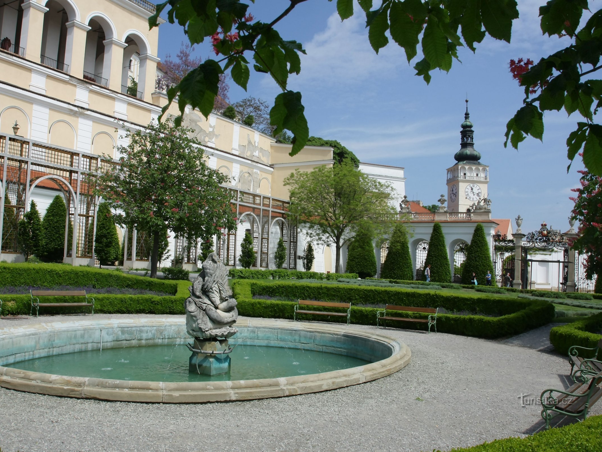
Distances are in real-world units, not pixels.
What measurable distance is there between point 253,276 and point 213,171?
22.9 feet

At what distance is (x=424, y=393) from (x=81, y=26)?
3036 centimetres

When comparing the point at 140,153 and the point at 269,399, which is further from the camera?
the point at 140,153

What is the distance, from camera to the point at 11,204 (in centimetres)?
1988

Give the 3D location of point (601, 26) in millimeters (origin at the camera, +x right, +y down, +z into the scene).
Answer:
(1951, -1293, 3280)

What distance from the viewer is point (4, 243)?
19649mm

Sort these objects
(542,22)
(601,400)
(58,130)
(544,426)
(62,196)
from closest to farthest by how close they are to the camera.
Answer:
1. (542,22)
2. (544,426)
3. (601,400)
4. (62,196)
5. (58,130)

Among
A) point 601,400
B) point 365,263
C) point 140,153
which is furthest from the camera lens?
point 365,263

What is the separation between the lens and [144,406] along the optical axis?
5.97 m

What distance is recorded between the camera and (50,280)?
15.7m

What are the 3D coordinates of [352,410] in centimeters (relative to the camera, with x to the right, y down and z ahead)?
(64, 227, 620)

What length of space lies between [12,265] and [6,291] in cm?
91

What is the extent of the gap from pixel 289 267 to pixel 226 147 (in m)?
12.6

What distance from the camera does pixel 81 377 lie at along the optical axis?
6.85 meters

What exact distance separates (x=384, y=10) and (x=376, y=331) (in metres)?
11.5

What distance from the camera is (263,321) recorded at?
13.6 m

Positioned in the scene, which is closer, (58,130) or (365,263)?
(58,130)

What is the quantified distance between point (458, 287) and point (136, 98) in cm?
2378

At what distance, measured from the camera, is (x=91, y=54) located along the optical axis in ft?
116

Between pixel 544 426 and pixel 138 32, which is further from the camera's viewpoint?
pixel 138 32

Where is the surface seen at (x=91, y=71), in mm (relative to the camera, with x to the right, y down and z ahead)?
(-14904, -10944, 35517)

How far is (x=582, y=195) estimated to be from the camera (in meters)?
14.6

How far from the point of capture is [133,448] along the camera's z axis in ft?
15.3
